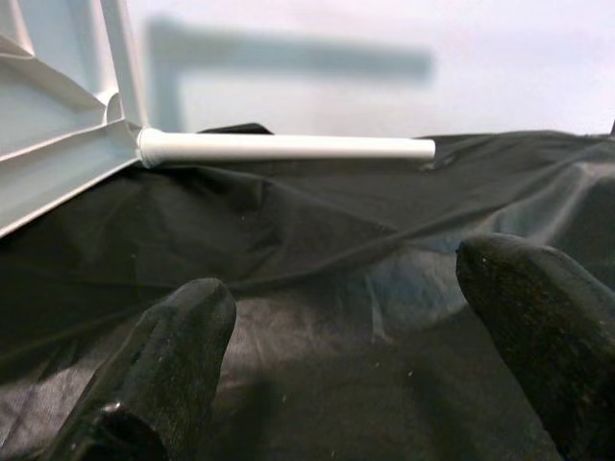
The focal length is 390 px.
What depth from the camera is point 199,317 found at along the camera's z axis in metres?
0.08

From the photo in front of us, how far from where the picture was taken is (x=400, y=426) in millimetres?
157

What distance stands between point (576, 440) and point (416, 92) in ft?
2.07

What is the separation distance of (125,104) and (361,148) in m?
0.27

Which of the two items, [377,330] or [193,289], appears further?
[377,330]

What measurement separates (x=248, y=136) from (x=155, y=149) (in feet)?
0.37

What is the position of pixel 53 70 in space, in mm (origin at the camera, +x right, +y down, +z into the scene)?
(-212, -128, 323)

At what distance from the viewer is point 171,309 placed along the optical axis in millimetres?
77

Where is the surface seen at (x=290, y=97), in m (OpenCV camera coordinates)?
(-0.029, -0.210, 0.643)

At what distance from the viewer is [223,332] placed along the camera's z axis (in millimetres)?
90

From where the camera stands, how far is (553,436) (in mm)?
69

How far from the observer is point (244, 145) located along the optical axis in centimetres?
40.7

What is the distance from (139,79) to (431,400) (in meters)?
0.45

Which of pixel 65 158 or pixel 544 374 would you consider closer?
pixel 544 374

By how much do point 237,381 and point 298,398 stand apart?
0.03 m

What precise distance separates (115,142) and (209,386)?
40.7 cm

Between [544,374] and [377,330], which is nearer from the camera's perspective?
[544,374]

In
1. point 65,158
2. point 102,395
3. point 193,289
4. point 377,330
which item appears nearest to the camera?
point 102,395

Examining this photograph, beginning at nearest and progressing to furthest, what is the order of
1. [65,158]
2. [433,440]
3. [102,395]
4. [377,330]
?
1. [102,395]
2. [433,440]
3. [377,330]
4. [65,158]

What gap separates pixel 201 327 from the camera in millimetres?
80

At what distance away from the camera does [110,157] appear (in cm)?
41.6

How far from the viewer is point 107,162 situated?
412 mm

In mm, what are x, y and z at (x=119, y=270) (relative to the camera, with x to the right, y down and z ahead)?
(-131, 32, 271)
